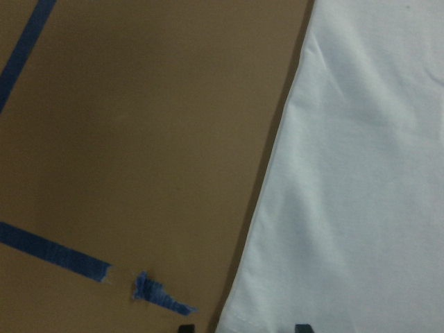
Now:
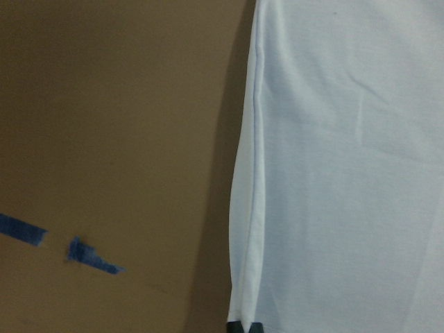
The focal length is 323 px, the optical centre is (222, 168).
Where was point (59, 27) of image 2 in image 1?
[120, 42]
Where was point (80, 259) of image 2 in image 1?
[148, 298]
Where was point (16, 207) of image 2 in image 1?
[76, 236]
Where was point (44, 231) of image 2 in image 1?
[108, 265]
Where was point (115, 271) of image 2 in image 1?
[186, 312]
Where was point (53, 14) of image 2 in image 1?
[114, 28]
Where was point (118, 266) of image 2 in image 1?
[190, 305]
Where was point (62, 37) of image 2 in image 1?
[123, 52]
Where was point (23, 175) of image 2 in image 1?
[84, 201]
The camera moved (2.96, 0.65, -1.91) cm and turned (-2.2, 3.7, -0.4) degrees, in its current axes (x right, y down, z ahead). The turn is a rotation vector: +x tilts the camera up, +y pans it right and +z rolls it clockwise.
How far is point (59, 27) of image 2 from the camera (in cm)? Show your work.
Match in image 1: (120, 42)
Lens distortion: small
Without the rotation = (120, 42) rotated by (2.2, -3.7, 0.4) degrees = (96, 24)
Shift in x = 96 - 59 = 37 px
Pixels from centre = 96 - 222 = -126 px
Depth = (focal length * move right - pixels from centre * move ahead) / shift = (323 * 2.96 - (-126) * (-1.91)) / 37 = (956.08 - 240.66) / 37 = 715.42 / 37 = 19.3 cm
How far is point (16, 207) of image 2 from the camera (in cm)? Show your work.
Match in image 1: (76, 236)
Lens distortion: small
Without the rotation = (76, 236) rotated by (2.2, -3.7, 0.4) degrees = (51, 224)
Shift in x = 51 - 16 = 35 px
Pixels from centre = 51 - 222 = -171 px
Depth = (focal length * move right - pixels from centre * move ahead) / shift = (323 * 2.96 - (-171) * (-1.91)) / 35 = (956.08 - 326.61) / 35 = 629.47 / 35 = 18.0 cm
